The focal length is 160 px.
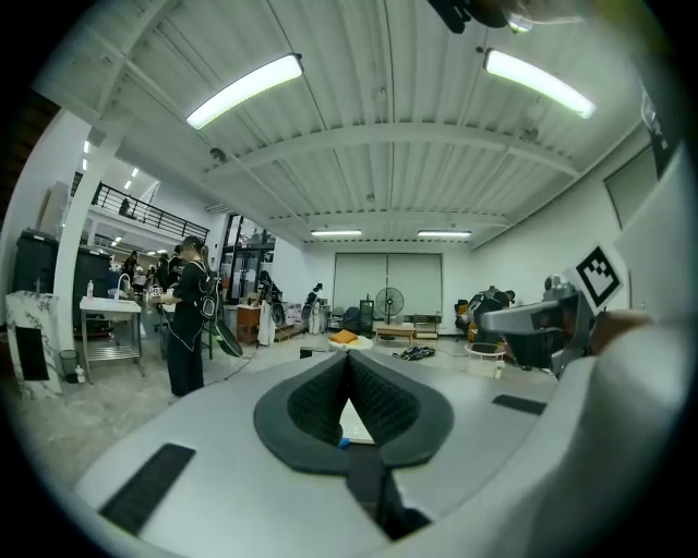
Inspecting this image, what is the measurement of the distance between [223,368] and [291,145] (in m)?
2.964

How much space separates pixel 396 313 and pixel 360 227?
2.611 metres

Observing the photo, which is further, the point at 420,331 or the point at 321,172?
the point at 420,331

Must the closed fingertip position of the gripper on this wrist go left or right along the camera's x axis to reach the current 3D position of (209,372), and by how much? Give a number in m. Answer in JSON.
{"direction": "left", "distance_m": 1.779}

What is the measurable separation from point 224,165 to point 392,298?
187.26 inches

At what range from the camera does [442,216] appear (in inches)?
119.31

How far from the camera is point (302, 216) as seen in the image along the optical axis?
3.567 metres

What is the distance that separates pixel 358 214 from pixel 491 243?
12.807 feet

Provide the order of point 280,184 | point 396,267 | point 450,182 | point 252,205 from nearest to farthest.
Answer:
point 450,182 < point 280,184 < point 252,205 < point 396,267

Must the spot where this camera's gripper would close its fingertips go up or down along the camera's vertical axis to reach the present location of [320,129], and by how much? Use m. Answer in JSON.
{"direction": "up", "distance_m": 1.652}

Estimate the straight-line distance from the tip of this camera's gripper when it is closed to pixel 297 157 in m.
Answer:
2.493

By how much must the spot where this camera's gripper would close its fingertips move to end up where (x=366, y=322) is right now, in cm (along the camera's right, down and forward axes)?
(51.3, 127.0, 423.5)

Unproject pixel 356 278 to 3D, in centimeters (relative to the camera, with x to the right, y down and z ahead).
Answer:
(26.6, 15.8, 526.7)

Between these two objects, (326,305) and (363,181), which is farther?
(326,305)

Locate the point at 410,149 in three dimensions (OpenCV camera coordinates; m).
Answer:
(0.768, -1.517, 1.660)

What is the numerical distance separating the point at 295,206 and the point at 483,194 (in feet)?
11.742

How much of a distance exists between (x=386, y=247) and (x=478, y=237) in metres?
2.858

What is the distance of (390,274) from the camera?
5.113 meters

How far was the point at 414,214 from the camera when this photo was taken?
123.20 inches

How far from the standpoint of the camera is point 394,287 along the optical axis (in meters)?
5.026

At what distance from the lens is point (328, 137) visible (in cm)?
144.5

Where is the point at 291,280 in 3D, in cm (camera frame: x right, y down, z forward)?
(-190.0, 24.1, 539.7)

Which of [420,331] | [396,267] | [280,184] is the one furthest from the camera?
[396,267]

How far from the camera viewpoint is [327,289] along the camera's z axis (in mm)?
5246

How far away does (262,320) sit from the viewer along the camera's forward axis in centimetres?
298.1

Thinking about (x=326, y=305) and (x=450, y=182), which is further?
(x=326, y=305)

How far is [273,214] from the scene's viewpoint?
3483 mm
